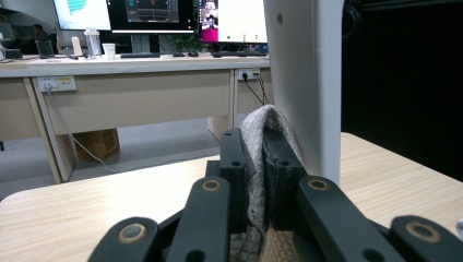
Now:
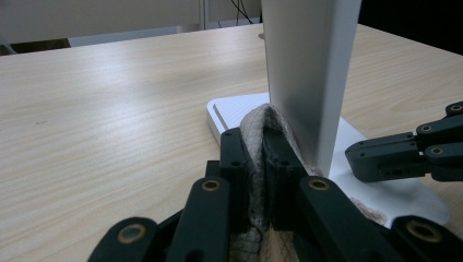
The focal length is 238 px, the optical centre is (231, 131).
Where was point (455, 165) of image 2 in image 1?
out of view
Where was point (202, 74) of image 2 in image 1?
hidden
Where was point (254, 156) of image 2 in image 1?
moved
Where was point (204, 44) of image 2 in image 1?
hidden
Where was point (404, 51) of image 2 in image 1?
[413, 177]
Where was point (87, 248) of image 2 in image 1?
out of view
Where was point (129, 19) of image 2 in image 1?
[169, 112]
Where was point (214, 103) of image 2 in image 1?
hidden
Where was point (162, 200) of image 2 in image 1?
out of view
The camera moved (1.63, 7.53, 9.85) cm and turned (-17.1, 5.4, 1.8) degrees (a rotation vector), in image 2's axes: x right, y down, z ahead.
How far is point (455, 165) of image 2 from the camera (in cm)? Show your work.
In image 1: out of view, so can't triangulate
Depth ~ 12.8 cm
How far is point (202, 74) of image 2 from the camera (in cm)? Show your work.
In image 1: hidden, so can't triangulate
Depth ~ 31.8 cm
